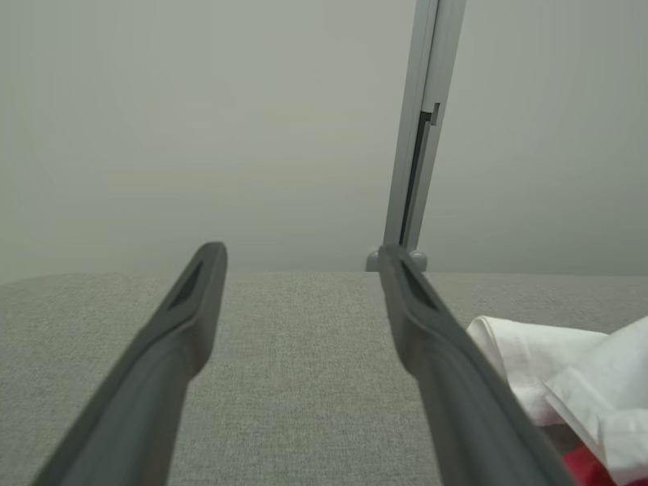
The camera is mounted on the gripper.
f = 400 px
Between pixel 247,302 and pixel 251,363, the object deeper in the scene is pixel 247,302.
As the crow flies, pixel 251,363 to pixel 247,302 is 8.8 centimetres.
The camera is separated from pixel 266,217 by 68.8 centimetres.
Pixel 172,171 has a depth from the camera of 63.9 centimetres.
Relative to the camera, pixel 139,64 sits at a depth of 56.0 centimetres.
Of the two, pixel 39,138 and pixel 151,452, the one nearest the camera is pixel 151,452.
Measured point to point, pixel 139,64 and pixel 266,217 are 30.3 centimetres apart.
